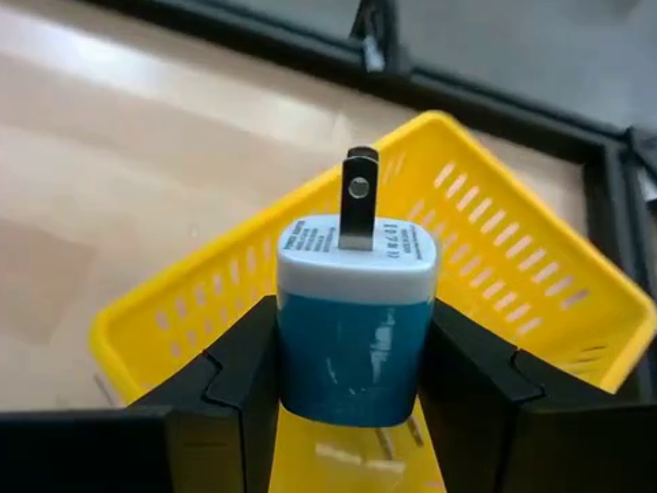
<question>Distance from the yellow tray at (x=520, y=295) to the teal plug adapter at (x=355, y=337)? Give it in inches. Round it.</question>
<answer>The Euclidean distance from the teal plug adapter at (x=355, y=337) to the yellow tray at (x=520, y=295) measures 5 inches.</answer>
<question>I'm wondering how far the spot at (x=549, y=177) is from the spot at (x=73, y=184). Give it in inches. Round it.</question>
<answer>The estimated distance from the spot at (x=549, y=177) to the spot at (x=73, y=184) is 10 inches.</answer>
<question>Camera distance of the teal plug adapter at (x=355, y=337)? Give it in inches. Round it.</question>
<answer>The distance between the lens and the teal plug adapter at (x=355, y=337) is 3 inches.</answer>
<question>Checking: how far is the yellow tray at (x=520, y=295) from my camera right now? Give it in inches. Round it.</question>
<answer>Along the camera's viewing axis, the yellow tray at (x=520, y=295) is 8 inches out.</answer>
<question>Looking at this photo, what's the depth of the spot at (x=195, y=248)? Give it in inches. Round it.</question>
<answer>The range from the camera to the spot at (x=195, y=248) is 8 inches.</answer>
